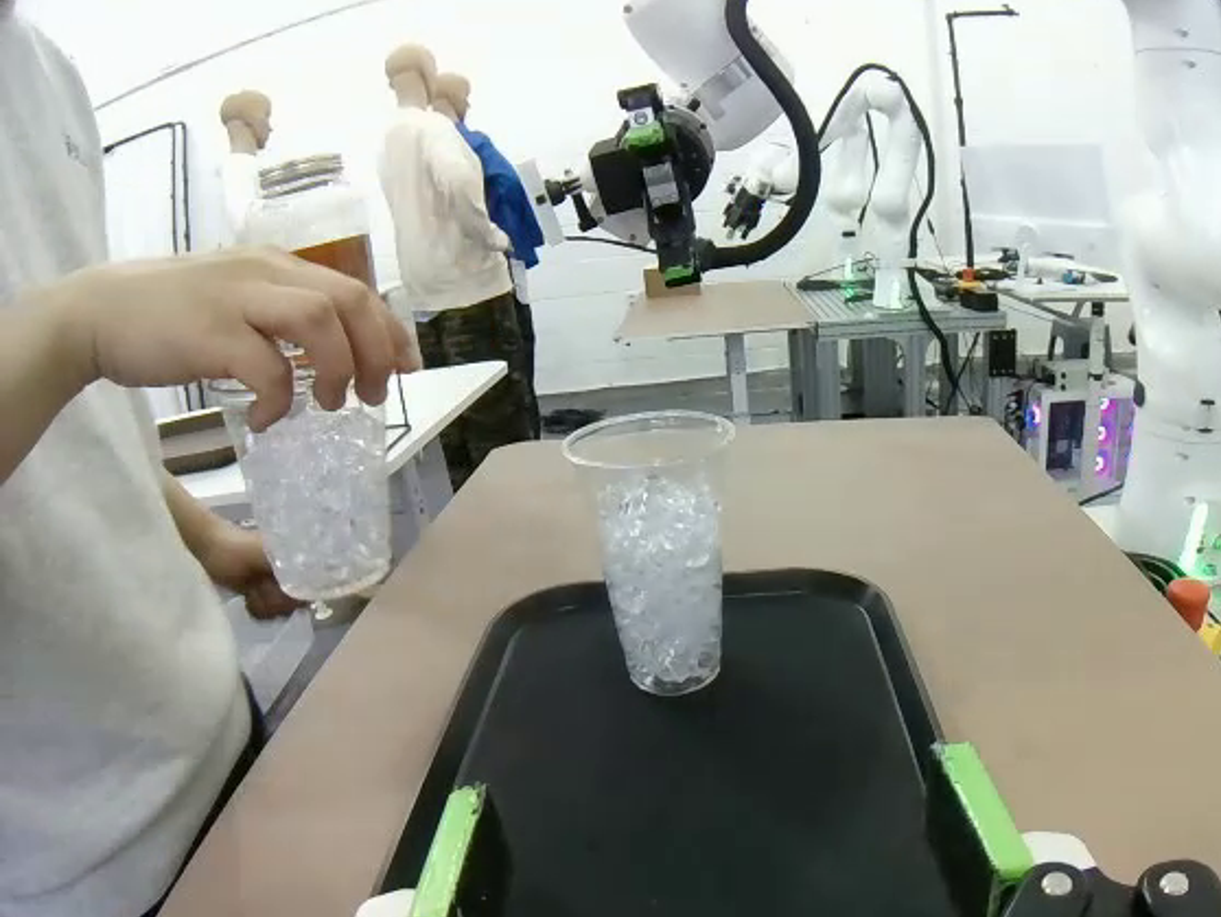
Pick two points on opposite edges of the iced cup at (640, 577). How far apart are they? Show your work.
True span ≈ 15.9 cm
Edges: (634, 682), (650, 411)
Span in pixels = √((650 - 634)² + (682 - 411)²) = 271 px
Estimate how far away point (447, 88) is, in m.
2.15
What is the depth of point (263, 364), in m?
0.29
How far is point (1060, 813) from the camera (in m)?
0.34
